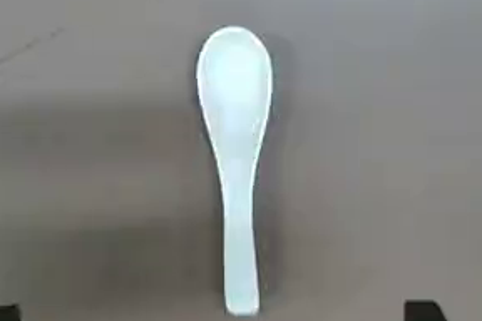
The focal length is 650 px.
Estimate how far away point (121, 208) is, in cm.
33.1
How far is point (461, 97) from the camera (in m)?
0.33
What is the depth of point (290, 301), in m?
0.33
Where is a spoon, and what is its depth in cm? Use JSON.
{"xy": [231, 62], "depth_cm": 31.0}
